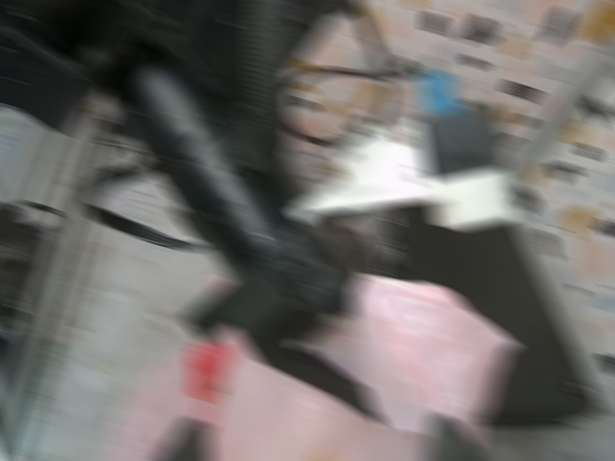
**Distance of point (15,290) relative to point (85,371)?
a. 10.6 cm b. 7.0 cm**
a. 10.6 cm

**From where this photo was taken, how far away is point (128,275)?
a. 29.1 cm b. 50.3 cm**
b. 50.3 cm

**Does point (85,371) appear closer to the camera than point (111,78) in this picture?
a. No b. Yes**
a. No

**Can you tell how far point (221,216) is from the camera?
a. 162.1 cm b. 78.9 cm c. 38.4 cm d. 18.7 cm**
d. 18.7 cm

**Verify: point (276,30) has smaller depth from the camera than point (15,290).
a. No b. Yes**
b. Yes

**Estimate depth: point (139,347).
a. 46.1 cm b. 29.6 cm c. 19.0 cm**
a. 46.1 cm

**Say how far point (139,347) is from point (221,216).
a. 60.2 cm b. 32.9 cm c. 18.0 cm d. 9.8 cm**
b. 32.9 cm

